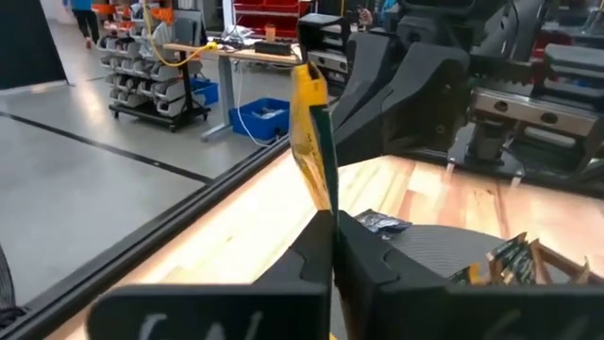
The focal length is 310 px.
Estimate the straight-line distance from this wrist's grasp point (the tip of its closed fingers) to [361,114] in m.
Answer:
0.066

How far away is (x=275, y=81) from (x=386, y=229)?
145.08 inches

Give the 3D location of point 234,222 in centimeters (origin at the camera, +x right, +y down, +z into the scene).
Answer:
(-9.7, 6.9, 42.3)

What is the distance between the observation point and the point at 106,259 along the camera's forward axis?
1.090ft

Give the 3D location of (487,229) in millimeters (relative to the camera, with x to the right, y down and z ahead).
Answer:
(255, 80, 422)

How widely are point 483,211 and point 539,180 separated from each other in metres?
0.155

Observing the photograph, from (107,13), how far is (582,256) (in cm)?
346.5

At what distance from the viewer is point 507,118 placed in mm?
161

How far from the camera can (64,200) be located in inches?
73.10

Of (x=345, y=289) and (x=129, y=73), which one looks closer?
(x=345, y=289)

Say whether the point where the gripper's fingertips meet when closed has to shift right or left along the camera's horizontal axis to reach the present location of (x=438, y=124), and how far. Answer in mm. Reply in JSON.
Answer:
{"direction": "right", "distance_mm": 63}

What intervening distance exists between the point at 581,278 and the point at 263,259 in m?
0.307

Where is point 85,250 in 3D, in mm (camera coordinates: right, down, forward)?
(-1089, 388, 1502)

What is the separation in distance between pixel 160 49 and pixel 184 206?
2461 millimetres

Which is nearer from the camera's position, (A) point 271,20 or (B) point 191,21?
(B) point 191,21

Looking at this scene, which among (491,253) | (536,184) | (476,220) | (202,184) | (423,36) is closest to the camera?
(423,36)

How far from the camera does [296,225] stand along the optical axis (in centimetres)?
42.2

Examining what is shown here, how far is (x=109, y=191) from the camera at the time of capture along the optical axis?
1952mm

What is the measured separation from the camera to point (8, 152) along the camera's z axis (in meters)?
2.380

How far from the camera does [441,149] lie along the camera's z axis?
0.176 metres

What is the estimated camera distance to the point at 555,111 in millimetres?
136

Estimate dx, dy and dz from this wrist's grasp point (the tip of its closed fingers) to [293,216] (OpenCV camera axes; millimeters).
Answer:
(-25, 44, 327)

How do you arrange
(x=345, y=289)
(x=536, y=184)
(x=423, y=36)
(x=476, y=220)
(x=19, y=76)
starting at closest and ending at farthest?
(x=345, y=289) → (x=423, y=36) → (x=476, y=220) → (x=536, y=184) → (x=19, y=76)

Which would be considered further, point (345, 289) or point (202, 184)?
point (202, 184)

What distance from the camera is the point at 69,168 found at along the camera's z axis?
218.8 cm

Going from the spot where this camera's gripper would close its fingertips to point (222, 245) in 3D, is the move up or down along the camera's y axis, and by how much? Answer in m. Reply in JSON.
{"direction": "down", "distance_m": 0.072}

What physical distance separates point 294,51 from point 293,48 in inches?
1.52
